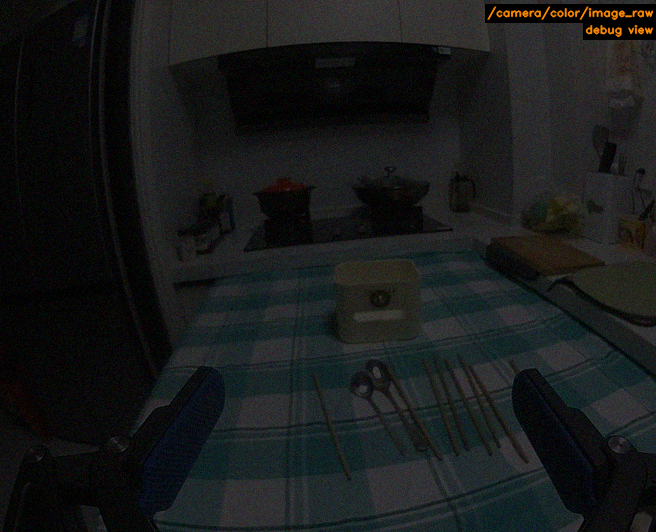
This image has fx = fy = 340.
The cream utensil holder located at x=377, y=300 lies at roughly 0.612 metres from the camera.
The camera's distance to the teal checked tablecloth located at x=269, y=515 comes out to 0.297 metres.
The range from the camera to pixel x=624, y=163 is 0.792 metres.
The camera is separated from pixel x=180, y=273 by 1.052 metres.
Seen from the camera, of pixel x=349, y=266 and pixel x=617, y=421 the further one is pixel x=349, y=266.
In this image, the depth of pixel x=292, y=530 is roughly 0.277 metres.
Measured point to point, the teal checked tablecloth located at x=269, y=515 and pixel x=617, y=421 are 0.470 metres apart.
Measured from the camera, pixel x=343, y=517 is 0.290 metres away.
